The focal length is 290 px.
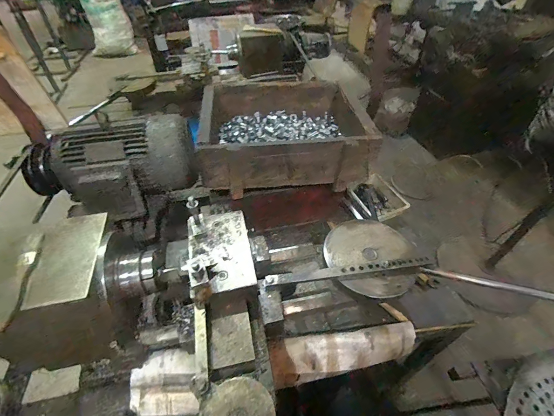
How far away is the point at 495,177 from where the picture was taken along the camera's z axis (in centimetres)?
177.2

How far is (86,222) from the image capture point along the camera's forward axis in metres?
0.471

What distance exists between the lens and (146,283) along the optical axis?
464 millimetres

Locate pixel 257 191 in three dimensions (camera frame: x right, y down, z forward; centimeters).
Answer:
(-4.8, -3.9, 70.8)

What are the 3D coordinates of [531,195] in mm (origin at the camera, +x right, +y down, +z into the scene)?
(1429, -70, 1643)

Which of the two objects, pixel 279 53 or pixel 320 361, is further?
pixel 279 53

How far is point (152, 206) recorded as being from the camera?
748mm

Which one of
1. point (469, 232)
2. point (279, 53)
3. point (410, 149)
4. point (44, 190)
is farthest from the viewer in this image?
point (410, 149)

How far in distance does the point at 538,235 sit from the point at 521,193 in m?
0.266

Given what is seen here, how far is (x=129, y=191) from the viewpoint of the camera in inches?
25.72

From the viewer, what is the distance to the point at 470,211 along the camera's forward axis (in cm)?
190.0

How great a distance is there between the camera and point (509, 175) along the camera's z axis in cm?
169.8

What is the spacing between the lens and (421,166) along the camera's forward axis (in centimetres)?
209.1

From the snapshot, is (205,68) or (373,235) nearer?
(373,235)

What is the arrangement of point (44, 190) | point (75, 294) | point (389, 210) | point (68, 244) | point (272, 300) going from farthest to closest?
point (389, 210), point (44, 190), point (272, 300), point (68, 244), point (75, 294)

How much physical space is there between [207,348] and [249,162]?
1.221 feet

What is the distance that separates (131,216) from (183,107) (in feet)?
2.723

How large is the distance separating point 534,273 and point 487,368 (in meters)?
1.395

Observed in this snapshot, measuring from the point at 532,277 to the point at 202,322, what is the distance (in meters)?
1.921

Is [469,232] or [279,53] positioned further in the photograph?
[469,232]

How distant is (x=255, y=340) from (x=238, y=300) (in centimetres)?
7.4

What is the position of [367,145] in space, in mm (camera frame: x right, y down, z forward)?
(203, -141, 657)

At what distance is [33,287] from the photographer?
38.4cm
